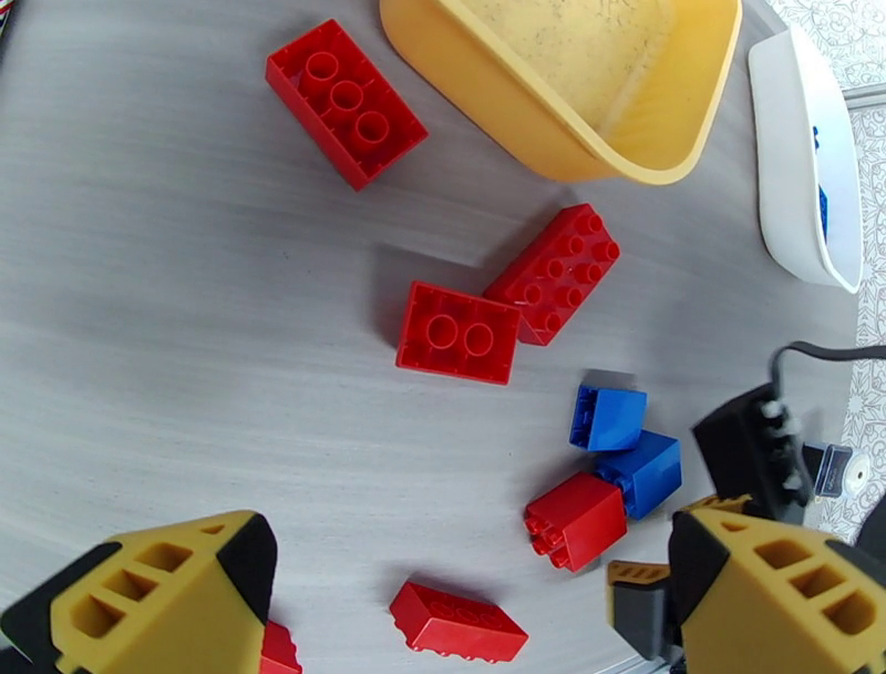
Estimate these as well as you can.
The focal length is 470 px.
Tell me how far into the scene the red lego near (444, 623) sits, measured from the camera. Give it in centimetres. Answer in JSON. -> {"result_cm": 17.1}
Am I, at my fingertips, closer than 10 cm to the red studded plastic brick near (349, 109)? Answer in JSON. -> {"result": false}
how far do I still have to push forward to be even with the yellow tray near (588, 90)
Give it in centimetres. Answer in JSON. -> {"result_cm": 20.1}
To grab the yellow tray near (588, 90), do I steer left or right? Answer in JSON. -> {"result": "right"}
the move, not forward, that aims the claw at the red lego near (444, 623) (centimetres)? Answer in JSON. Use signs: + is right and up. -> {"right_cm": -0.8, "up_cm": -11.0}
